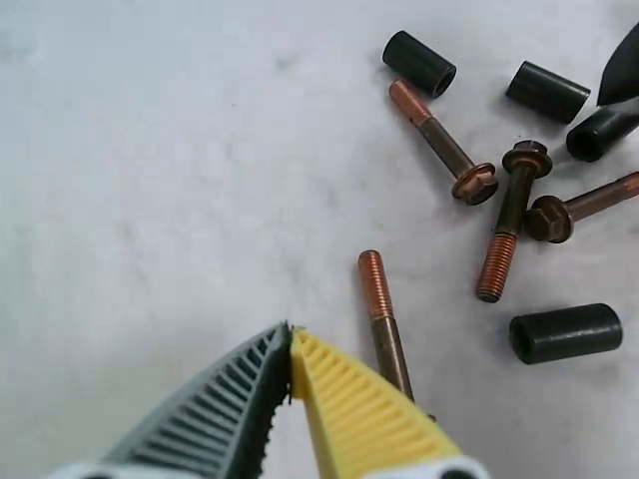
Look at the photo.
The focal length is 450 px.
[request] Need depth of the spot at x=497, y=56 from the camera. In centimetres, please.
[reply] 24.5
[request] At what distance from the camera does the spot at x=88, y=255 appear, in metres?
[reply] 0.213
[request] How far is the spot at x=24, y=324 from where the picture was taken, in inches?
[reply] 7.9
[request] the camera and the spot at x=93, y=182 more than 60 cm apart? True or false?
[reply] False.
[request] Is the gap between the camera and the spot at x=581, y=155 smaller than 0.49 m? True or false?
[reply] True.
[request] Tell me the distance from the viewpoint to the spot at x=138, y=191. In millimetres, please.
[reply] 227
